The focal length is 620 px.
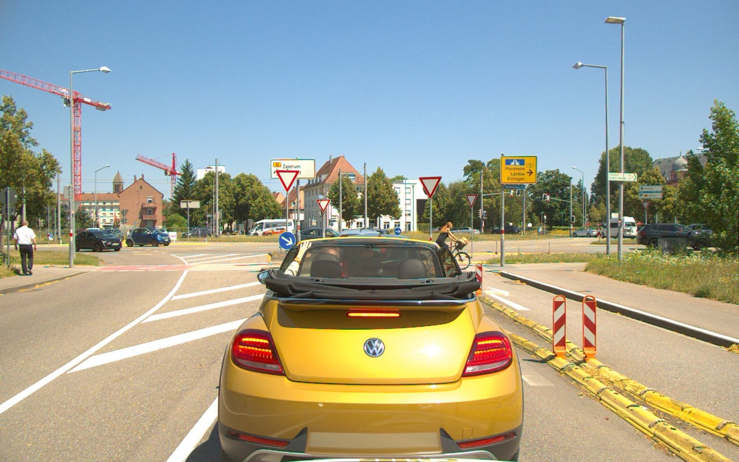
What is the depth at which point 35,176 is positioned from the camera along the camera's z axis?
3513 cm

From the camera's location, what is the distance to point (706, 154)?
2407 centimetres

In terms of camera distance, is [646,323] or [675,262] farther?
[675,262]

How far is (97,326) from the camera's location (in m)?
10.2

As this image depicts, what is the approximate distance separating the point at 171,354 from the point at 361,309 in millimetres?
4882

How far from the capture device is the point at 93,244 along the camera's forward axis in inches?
1746

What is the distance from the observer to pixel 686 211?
24.1 metres

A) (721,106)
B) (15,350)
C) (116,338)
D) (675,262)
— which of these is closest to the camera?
(15,350)

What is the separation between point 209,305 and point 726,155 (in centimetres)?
2094

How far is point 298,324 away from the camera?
3.42 metres

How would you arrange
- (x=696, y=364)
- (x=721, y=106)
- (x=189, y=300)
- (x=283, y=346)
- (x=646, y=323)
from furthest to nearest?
(x=721, y=106) > (x=189, y=300) > (x=646, y=323) > (x=696, y=364) > (x=283, y=346)

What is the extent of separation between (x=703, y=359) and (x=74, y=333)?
8718 mm

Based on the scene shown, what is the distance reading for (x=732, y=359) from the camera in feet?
25.0

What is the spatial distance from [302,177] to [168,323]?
15593 millimetres

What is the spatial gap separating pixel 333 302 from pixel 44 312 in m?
11.0

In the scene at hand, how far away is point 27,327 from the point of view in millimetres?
10300

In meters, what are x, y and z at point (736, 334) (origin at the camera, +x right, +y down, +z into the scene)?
(5.09, 1.45, 8.77)

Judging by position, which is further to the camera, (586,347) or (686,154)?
(686,154)

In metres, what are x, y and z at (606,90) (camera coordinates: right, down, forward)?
(12.23, -6.93, 32.93)

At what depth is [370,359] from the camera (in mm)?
3202

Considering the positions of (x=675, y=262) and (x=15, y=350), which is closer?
(x=15, y=350)

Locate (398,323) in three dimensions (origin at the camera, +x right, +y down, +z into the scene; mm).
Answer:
(124, 508, 3433)

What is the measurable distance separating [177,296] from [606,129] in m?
25.7
